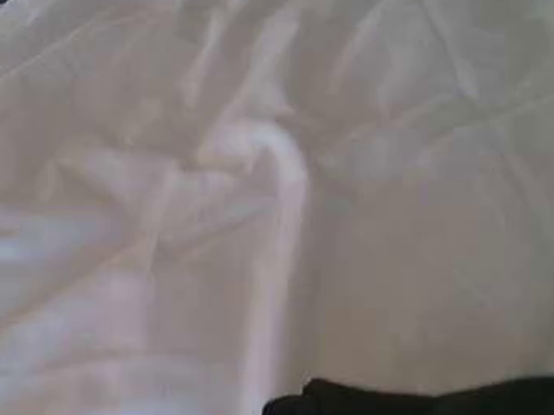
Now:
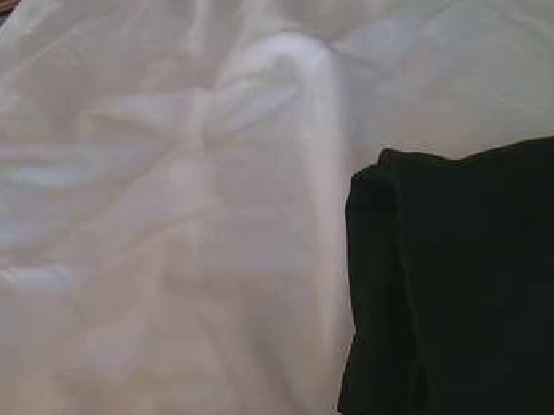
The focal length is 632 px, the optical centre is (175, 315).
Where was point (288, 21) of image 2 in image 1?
[285, 103]
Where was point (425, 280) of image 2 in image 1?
out of view
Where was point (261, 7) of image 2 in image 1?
[268, 61]
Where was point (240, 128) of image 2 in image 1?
[197, 241]
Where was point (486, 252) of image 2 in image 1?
out of view
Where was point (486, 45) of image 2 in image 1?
[472, 199]
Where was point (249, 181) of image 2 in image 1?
[185, 322]
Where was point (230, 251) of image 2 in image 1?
out of view
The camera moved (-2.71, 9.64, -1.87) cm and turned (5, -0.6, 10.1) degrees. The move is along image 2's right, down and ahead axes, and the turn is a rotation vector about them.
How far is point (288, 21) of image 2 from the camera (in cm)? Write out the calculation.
In image 1: (285, 103)
Lens distortion: small
Without the rotation = (285, 103) rotated by (-5, 0.6, -10.1) degrees = (256, 146)
Parallax in y = 146 − 21 = 125 px
Pixels from centre = 146 − 315 = -169 px
Depth = (focal length × move down − pixels from centre × move ahead) ÷ parallax = (632 × 9.64 − (-169) × (-1.87)) ÷ 125 = (6092.48 − 316.03) ÷ 125 = 5776.45 ÷ 125 = 46.2 cm
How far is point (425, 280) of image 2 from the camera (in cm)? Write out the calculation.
In image 1: out of view, so can't triangulate
Depth by eye ≈ 21.2 cm
